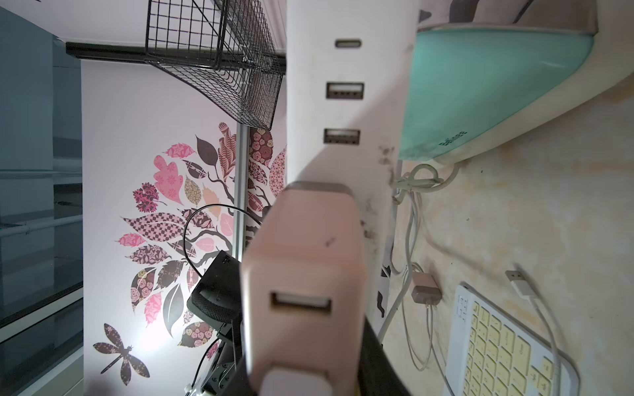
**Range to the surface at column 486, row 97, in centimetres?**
Approx. 20.2 cm.

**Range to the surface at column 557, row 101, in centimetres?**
Approx. 18.9 cm.

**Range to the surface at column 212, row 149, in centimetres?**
Approx. 65.3 cm.

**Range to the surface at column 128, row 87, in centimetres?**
Approx. 63.8 cm.

